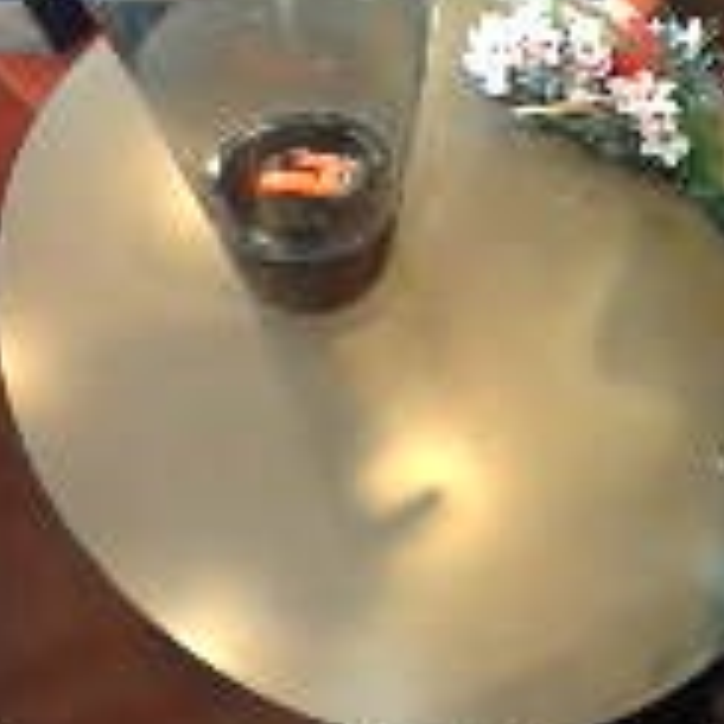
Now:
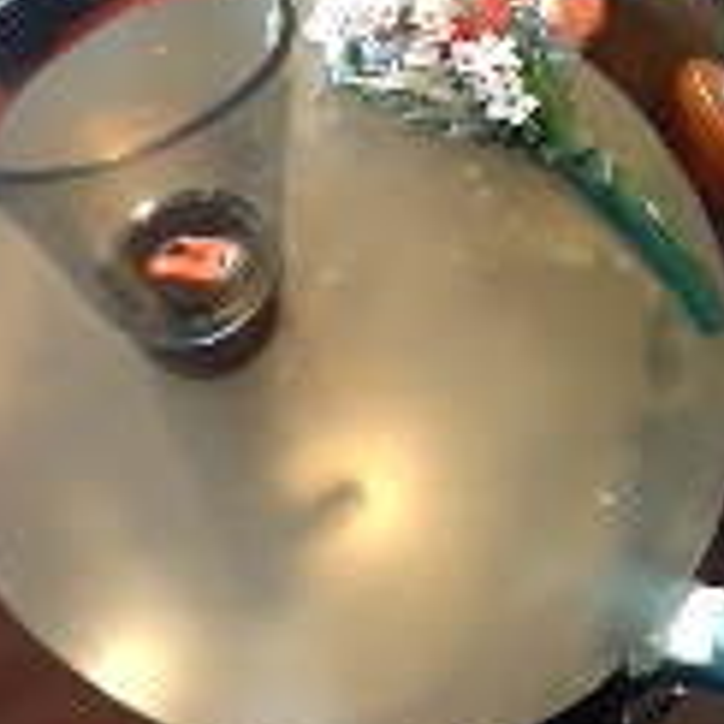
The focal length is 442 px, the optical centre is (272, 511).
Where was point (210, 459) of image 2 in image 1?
[312, 409]
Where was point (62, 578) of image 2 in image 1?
[152, 531]
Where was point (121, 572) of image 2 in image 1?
[214, 527]
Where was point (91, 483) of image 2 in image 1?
[186, 433]
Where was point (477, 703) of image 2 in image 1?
[580, 683]
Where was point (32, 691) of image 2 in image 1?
[98, 668]
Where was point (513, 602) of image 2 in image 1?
[622, 574]
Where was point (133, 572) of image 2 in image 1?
[226, 527]
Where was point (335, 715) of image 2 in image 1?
[432, 689]
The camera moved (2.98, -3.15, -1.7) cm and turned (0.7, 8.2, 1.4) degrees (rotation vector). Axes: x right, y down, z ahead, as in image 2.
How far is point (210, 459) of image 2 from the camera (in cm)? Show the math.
In image 1: (312, 409)
Lens distortion: small
With the camera's turn undone = (312, 409) rotated by (-0.7, -8.2, -1.4) degrees = (246, 415)
Parallax in y = 415 − 459 = -44 px
Pixels from centre = 415 − 511 = -96 px
Depth = (focal length × move down − pixels from centre × move ahead) / parallax = (442 × (-3.15) − (-96) × (-1.7)) / (-44) = (-1392.3 − 163.2) / (-44) = -1555.5 / (-44) = 35.4 cm
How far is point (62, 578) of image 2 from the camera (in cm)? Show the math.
In image 1: (152, 531)
Lens distortion: too large to triangulate
Depth by eye ≈ 34.5 cm
